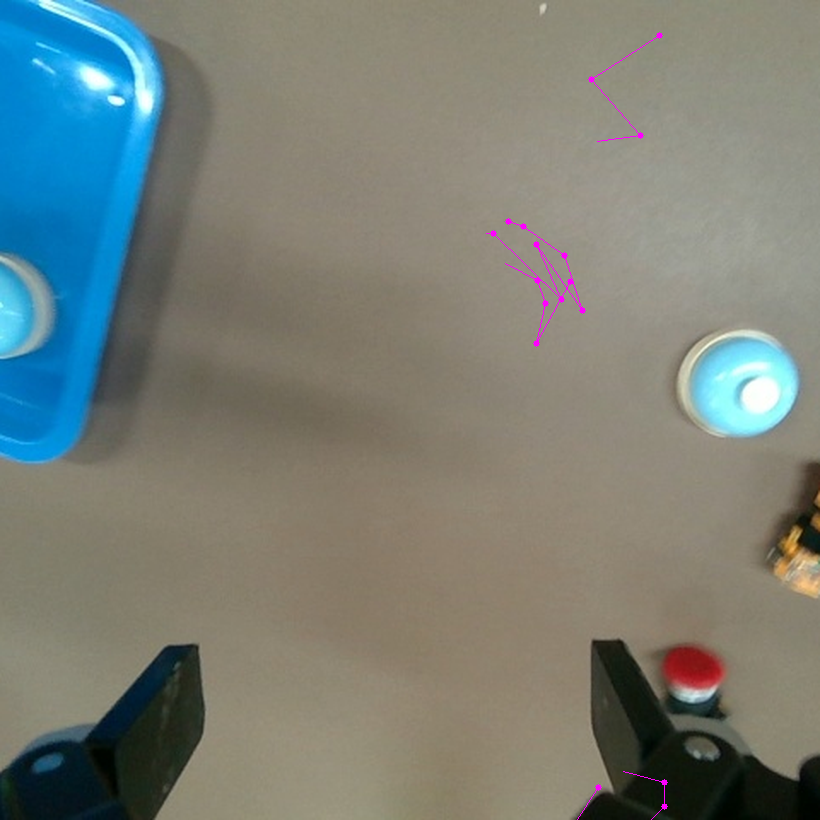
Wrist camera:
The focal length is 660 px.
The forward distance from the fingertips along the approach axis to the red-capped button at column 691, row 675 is 24.6 cm.
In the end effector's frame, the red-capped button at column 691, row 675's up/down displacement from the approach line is 14.0 cm down.
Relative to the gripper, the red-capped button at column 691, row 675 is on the right.
